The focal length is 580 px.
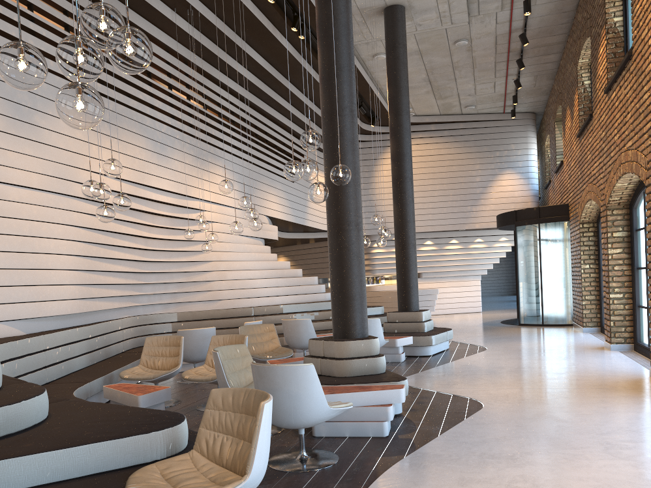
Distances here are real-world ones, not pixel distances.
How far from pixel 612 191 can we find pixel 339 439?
6186 millimetres

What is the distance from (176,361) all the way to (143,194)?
10.1 feet

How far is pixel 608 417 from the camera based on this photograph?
4881 millimetres

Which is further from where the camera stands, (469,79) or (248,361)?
(469,79)

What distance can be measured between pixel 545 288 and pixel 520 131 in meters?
6.53

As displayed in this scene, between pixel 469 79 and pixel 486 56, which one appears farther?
pixel 469 79

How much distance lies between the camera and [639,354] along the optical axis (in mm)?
8426

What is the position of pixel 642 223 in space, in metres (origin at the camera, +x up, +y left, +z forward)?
(0.28, -4.55, 8.40)

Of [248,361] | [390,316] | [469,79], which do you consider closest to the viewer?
[248,361]

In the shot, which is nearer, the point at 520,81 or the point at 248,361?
the point at 248,361

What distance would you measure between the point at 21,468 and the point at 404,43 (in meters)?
9.41

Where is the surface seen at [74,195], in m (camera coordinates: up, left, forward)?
(0.59, 3.07, 7.10)

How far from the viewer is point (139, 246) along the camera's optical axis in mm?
8892

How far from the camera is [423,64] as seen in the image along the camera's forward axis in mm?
13650

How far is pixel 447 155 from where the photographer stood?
18.2 meters

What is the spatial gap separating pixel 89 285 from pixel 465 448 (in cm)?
538

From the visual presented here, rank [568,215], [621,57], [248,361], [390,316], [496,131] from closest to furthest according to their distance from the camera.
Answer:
[248,361] → [621,57] → [390,316] → [568,215] → [496,131]

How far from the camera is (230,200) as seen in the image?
447 inches

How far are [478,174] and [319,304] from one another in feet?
28.9

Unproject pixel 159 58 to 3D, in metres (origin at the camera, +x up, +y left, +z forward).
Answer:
(2.97, 2.68, 9.62)

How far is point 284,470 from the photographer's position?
3.87m

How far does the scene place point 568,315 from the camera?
13.1 m

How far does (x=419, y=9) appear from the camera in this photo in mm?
10642
